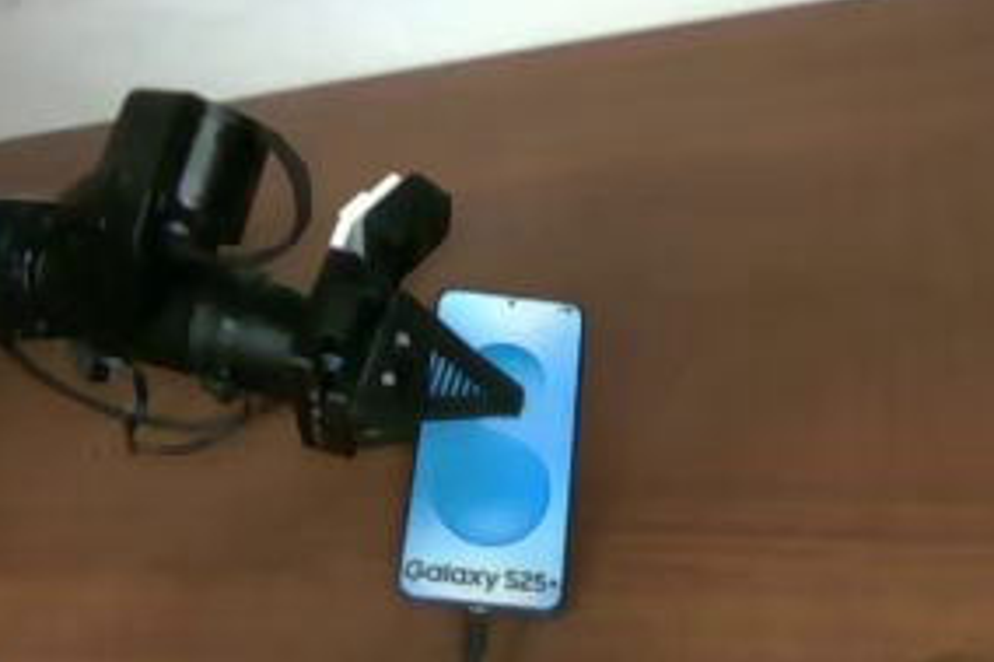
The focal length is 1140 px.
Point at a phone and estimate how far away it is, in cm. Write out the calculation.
Pixel: (491, 485)
Edge pixels: (417, 444), (570, 461)
Size in pixels = sqrt((570 - 417)^2 + (461 - 444)^2) = 154 px
Real size: about 7.2 cm
Depth = focal length * real size / size in pixels = 1140 * 7.2 / 154 = 53.3 cm
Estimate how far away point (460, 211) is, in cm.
72.5
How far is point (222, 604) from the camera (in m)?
0.569
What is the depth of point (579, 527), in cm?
53.6
